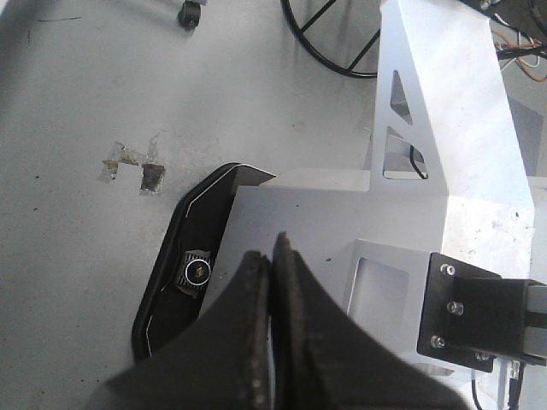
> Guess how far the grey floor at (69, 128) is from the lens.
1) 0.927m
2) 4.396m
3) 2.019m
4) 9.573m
1) 0.927m
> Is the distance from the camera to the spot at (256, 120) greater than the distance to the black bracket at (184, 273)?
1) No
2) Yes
2) Yes
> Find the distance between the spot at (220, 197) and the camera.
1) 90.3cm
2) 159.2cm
1) 90.3cm
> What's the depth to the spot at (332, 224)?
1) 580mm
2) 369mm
1) 580mm
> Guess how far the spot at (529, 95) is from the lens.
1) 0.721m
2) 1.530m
2) 1.530m
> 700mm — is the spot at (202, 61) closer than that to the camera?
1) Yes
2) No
2) No
